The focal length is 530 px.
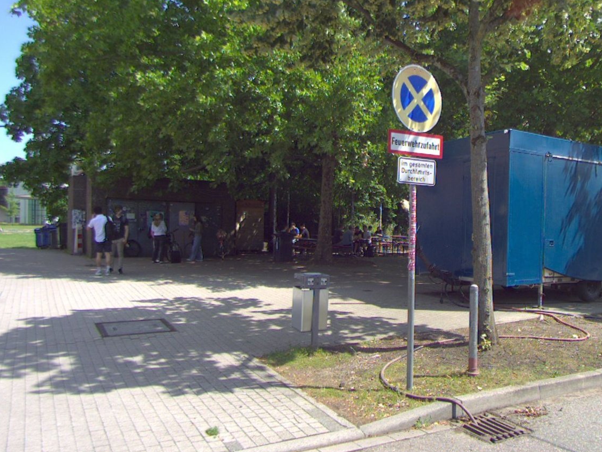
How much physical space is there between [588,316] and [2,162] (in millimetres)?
30511

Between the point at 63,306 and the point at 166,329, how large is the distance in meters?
2.44

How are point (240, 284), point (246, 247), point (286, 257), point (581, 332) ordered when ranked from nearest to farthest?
point (581, 332) < point (240, 284) < point (286, 257) < point (246, 247)

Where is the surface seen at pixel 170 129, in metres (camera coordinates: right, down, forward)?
(-3.58, -2.56, 15.12)

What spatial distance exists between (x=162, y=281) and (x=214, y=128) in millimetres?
3479

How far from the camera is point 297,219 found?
97.6ft

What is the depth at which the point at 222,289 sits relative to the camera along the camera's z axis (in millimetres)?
10201

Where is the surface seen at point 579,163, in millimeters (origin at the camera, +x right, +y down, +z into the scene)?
(5256, -1147, 9517)

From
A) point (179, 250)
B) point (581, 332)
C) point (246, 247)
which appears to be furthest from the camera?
point (246, 247)

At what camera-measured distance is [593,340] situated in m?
6.40

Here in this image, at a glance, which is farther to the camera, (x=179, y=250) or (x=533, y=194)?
(x=179, y=250)

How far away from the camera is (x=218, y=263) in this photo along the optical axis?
17.2 m

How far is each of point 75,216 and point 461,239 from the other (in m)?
18.2

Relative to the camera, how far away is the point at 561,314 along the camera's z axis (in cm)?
812

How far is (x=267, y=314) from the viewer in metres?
8.00

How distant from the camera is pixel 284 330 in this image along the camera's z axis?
7.07m

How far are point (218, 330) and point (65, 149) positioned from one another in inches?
872

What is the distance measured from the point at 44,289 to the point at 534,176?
912 centimetres

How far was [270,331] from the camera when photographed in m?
7.00

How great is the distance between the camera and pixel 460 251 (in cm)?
955

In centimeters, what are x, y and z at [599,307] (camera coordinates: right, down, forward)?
(529, 138, 886)

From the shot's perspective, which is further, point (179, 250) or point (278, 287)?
point (179, 250)

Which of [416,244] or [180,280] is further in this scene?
[180,280]
